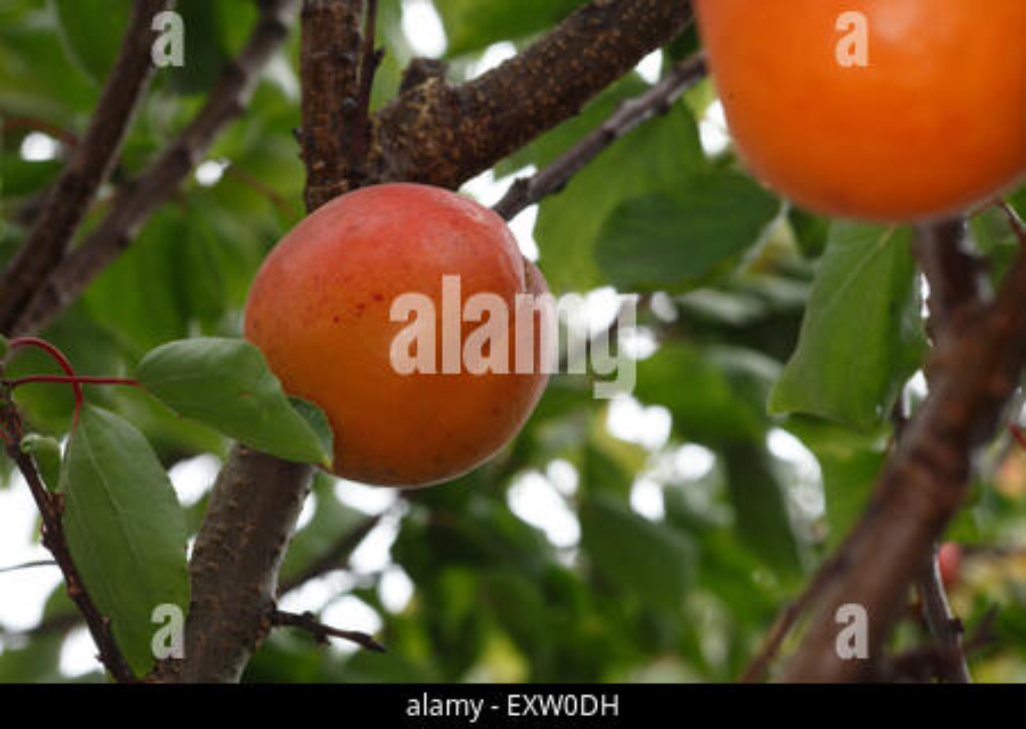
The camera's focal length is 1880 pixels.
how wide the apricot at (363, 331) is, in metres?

My estimate is 0.049 m.

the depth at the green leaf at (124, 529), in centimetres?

Roughly 29.8 cm from the viewpoint.

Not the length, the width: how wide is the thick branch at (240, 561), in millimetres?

15 mm

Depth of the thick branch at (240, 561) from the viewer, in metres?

Somewhere near 0.325 m.

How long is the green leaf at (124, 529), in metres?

around 0.042 m

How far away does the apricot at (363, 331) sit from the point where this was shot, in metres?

Somewhere near 0.300 m.

